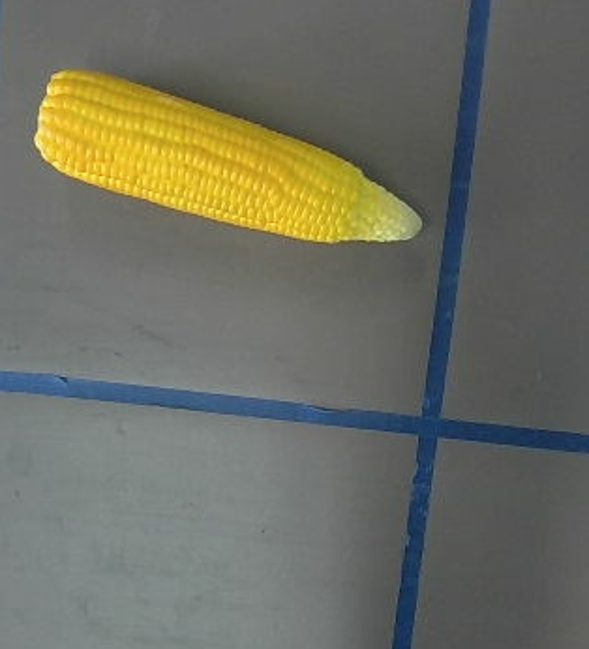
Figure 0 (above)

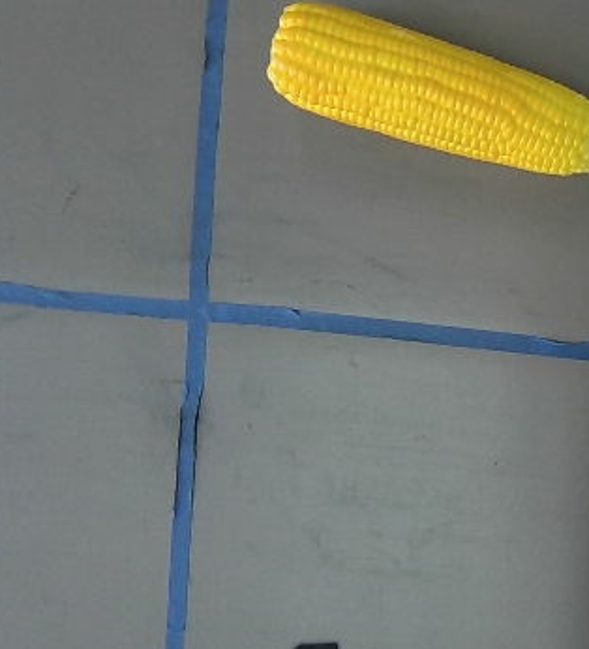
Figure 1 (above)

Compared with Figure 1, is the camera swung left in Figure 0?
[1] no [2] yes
[1] no
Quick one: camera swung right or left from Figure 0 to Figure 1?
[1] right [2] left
[2] left
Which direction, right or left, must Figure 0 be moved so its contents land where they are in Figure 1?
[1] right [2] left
[1] right
